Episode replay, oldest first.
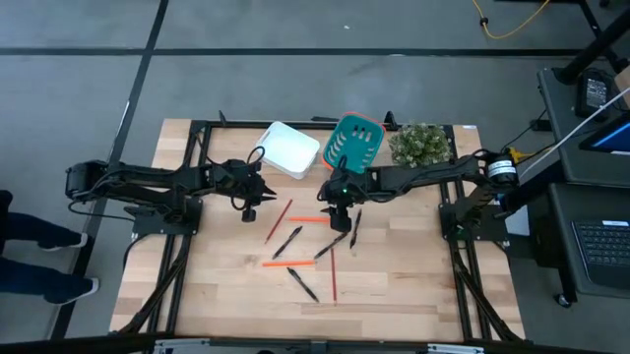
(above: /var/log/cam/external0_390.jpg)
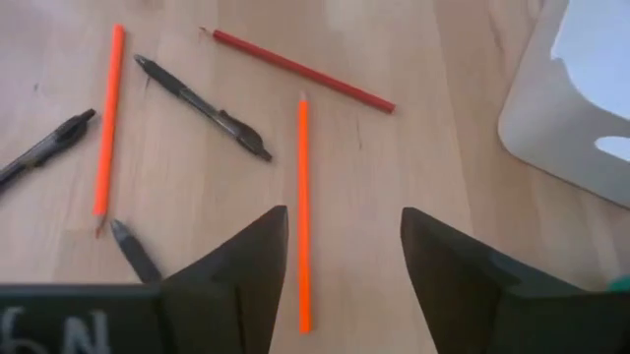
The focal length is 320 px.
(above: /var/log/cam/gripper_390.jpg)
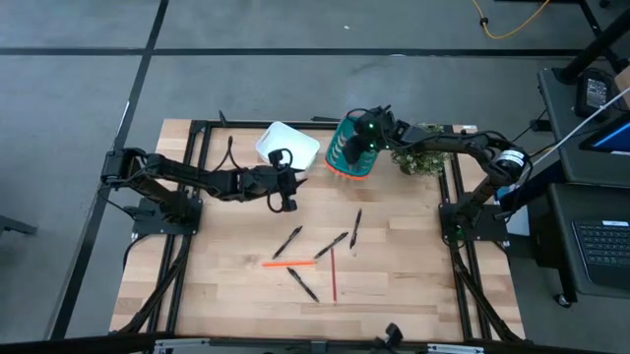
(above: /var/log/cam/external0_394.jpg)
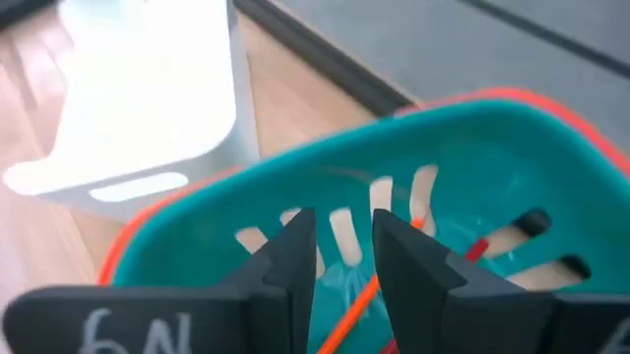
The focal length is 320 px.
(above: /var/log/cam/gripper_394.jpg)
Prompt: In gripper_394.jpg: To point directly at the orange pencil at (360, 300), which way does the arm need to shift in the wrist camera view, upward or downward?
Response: Go down.

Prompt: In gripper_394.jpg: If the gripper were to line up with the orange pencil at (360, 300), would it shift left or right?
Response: Looks like right.

